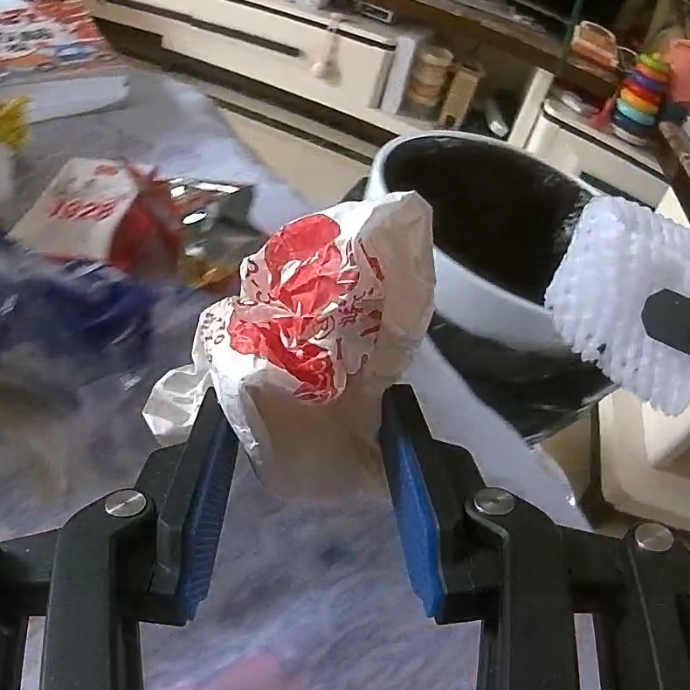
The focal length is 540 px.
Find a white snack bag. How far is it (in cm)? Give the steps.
Position in the image: (299, 358)
Endpoints: (257, 472), (329, 208)
Size in the image = √((329 − 257)² + (472 − 208)²) = 274 px
Physical size ≈ 5.7 cm
Depth = focal length × physical size / size in the image = 540 × 5.7 / 274 = 11.2 cm
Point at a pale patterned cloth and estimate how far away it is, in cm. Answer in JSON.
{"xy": [308, 681], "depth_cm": 13.1}
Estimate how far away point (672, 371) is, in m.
0.17
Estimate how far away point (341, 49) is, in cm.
129.3
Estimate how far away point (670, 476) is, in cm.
67.3
